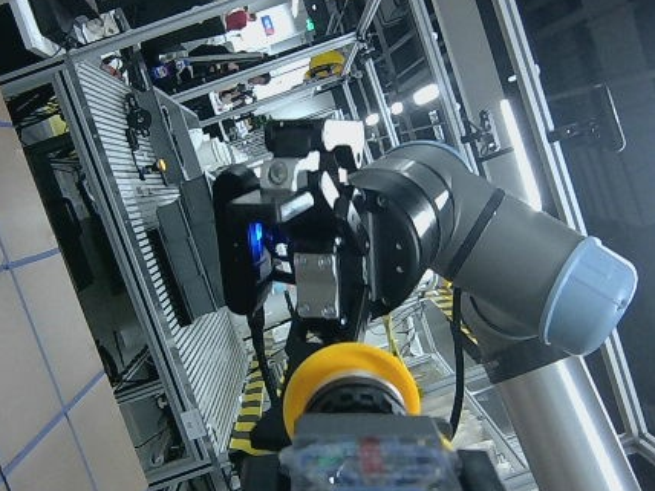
(1) Would you say the point at <40, 317> is behind the point at <32, 455>, depth-wise, from the camera's view? Write 1 for yes and 0 for no.
Solution: 1
(2) Straight-line distance, the point at <98, 141> to the point at <39, 256>? Round it. Say it as you would aloud.
Solution: Seventy-three centimetres
(3) The point at <98, 141> vs the point at <110, 442>: is the first one nearer the camera? Write 1 for yes and 0 for no.
Solution: 0
(4) Does the camera see the point at <39, 256> at a greater distance than the point at <539, 418>? Write 1 for yes and 0 for no.
Solution: 1
(5) What distance is the point at <216, 415> from the camera at? Round it. Say it as you would aloud.
Solution: Two hundred ten centimetres
(6) How much is the distance from the point at <32, 455> to the point at <539, 418>? Round it. Say it as you would aloud.
Solution: Sixty-nine centimetres
(7) Between the point at <216, 415> and the point at <40, 317>, how far is it? Round it. Say it as you would aloud.
Solution: One hundred seven centimetres
